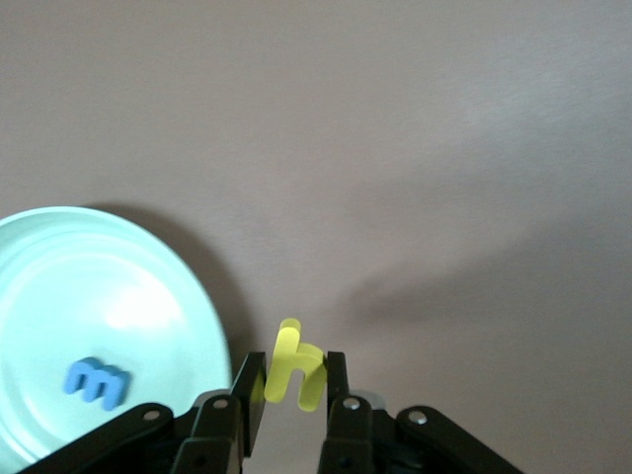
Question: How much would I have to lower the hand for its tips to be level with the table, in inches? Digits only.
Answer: 2.8

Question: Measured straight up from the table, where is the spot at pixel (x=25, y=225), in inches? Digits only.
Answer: 0.8

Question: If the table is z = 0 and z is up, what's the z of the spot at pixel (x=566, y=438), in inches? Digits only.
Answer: 0.0

